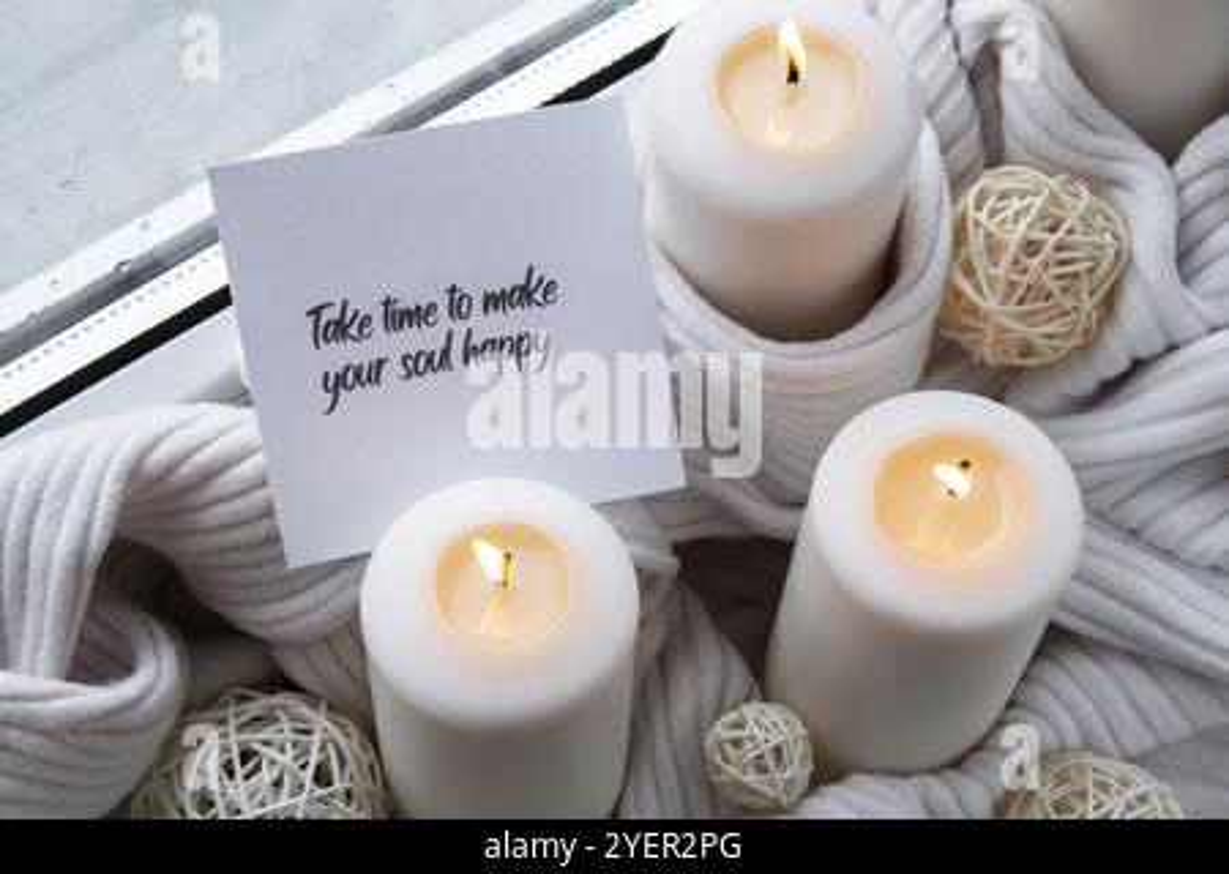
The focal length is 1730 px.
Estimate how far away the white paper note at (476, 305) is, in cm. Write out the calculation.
Edges: (248, 373), (655, 290)
Real span: about 14.2 cm
Apparent span = sqrt((655 - 248)^2 + (373 - 290)^2) = 415 px
Depth = focal length * real span / apparent span = 1730 * 14.2 / 415 = 59.2 cm
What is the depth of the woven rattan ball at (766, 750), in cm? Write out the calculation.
Edges: (759, 701), (760, 812)
Real span: about 3.7 cm
Apparent span = sqrt((760 - 759)^2 + (812 - 701)^2) = 111 px
Depth = focal length * real span / apparent span = 1730 * 3.7 / 111 = 57.7 cm
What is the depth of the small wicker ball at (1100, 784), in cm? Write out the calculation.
Edges: (995, 812), (1184, 812)
Real span: about 6.5 cm
Apparent span = 1184 - 995 = 189 px
Depth = focal length * real span / apparent span = 1730 * 6.5 / 189 = 59.5 cm
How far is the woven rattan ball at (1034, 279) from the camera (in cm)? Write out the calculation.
Edges: (1033, 167), (1033, 368)
Real span: about 6.9 cm
Apparent span = 368 - 167 = 201 px
Depth = focal length * real span / apparent span = 1730 * 6.9 / 201 = 59.4 cm
